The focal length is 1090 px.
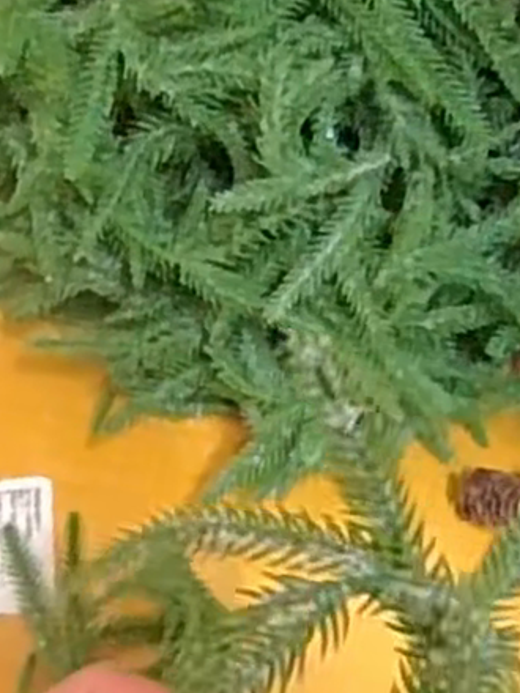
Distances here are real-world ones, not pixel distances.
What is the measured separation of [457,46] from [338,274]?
0.320 feet

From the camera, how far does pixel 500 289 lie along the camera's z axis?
1.410ft

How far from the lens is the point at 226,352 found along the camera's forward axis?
43.5 cm

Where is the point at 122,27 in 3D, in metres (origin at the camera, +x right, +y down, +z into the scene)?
(-0.051, -0.118, 0.398)

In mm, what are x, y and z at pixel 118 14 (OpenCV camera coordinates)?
(-52, -124, 400)

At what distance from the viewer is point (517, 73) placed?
40.1cm

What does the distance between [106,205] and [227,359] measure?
0.078 m

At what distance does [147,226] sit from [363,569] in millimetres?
264

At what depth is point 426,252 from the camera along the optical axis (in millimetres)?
409

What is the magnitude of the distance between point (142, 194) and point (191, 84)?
5.7 centimetres

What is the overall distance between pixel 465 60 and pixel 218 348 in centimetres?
14.4

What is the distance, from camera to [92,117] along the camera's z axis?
1.274 ft

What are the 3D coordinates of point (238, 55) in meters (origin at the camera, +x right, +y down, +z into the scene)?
(-0.008, -0.103, 0.383)

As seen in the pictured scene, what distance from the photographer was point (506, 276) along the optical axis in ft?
1.405

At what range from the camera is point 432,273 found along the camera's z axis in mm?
416

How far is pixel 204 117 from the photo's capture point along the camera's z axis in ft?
1.294

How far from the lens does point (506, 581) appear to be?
449mm
